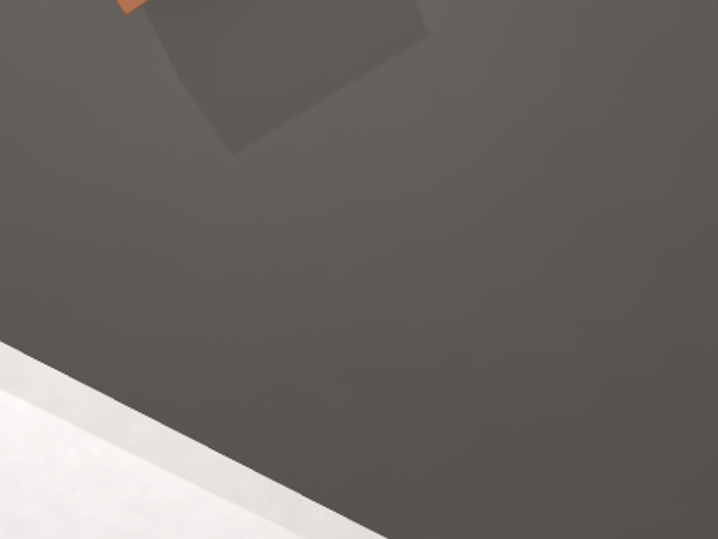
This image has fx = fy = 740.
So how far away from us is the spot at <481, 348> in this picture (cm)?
38.6 centimetres
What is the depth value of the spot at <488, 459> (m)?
0.423 metres
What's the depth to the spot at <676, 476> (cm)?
43.9 centimetres
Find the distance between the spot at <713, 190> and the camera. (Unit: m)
0.355 metres
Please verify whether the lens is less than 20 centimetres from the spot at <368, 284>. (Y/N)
N
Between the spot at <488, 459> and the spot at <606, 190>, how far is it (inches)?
6.5 inches
